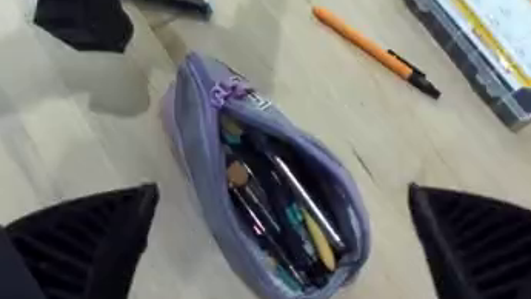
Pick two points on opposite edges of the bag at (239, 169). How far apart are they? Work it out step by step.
Actual size ≈ 21.4 cm
Opposite edges: (166, 96), (350, 280)
Apparent size = √((350 − 166)² + (280 − 96)²) = 260 px
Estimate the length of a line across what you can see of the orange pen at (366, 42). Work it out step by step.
Actual size ≈ 14.4 cm
Opposite edges: (314, 6), (439, 94)
Apparent size = √((439 − 314)² + (94 − 6)²) = 153 px
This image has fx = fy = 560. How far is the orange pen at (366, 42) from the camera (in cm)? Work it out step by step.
Depth = focal length × actual size / apparent size = 560 × 14.4 / 153 = 52.7 cm
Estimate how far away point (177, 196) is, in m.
0.470
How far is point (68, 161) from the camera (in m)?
0.470
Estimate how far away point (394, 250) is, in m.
0.473
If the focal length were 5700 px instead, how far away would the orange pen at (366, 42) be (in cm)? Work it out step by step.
Depth = focal length × actual size / apparent size = 5700 × 14.4 / 153 = 536.5 cm
